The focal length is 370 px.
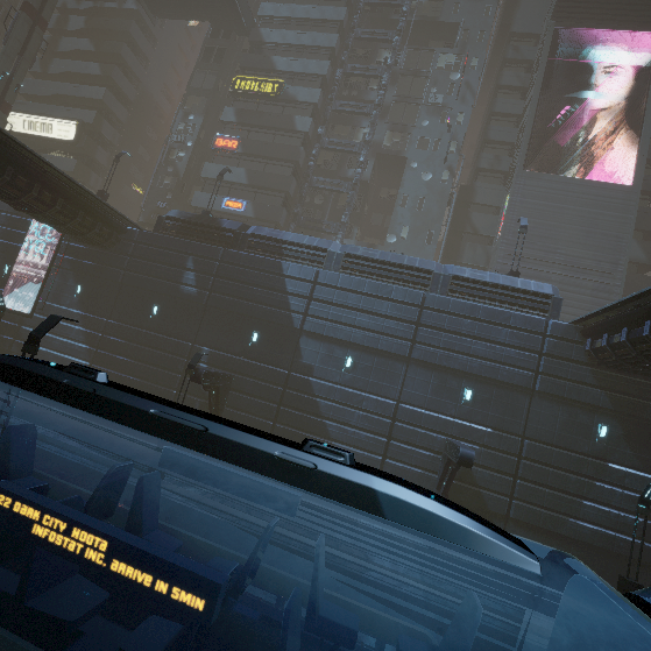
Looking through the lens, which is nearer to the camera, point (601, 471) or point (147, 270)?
point (601, 471)

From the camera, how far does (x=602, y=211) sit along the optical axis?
98.8 feet

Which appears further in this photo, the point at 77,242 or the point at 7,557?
the point at 77,242

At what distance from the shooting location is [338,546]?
565 inches

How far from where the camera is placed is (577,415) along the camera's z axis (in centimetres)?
1781

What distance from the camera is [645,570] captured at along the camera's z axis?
16231 millimetres

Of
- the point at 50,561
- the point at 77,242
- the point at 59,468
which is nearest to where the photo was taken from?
the point at 50,561

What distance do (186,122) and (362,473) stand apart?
4393cm

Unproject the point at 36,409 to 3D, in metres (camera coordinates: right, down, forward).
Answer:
(-16.32, 4.73, 20.63)

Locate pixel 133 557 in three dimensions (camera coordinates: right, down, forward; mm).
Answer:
(-1268, 1527, 2412)

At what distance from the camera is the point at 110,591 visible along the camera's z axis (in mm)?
3839

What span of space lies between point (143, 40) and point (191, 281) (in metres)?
41.5

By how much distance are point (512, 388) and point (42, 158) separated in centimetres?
2454

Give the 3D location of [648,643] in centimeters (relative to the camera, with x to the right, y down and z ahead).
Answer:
(229, 227, 268)

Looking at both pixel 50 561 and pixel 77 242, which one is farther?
pixel 77 242

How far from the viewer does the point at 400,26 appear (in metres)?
35.6

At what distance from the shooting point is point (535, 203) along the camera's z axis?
31068mm

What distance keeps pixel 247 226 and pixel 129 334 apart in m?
9.74

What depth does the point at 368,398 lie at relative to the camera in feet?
63.0

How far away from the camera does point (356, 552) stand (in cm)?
1428

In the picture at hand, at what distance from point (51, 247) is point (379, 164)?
95.5 feet

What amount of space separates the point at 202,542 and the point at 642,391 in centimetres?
2057

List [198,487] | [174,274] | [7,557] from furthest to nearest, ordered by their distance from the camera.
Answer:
[174,274] → [198,487] → [7,557]
